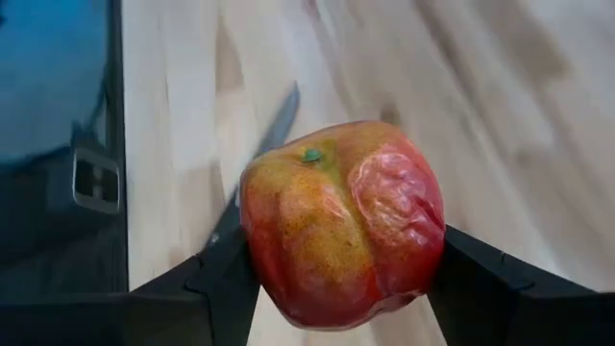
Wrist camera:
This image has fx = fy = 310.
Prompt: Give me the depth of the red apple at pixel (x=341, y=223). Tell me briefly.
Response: Somewhere near 76 mm.

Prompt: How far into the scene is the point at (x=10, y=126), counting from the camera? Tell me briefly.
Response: Roughly 354 mm from the viewpoint.

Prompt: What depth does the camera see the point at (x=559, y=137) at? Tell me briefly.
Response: Somewhere near 236 mm.

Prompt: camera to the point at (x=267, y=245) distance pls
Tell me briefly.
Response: Roughly 79 mm.

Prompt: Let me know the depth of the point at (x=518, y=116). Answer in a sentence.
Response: That's 248 mm.

